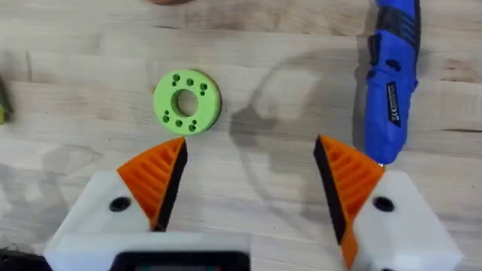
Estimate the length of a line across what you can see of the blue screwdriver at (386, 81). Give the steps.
Real size ~ 5.4 cm
Edge pixels: (367, 81), (417, 83)
Apparent size = sqrt((417 - 367)**2 + (83 - 81)**2) = 50 px
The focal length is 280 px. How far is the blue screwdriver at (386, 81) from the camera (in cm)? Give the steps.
Distance from the camera = focal length * real size / apparent size = 280 * 5.4 / 50 = 30.2 cm
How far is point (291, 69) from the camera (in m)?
0.356
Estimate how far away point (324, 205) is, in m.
0.378
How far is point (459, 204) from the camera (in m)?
0.352
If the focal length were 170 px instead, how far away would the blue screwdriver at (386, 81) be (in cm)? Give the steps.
Distance from the camera = focal length * real size / apparent size = 170 * 5.4 / 50 = 18.4 cm
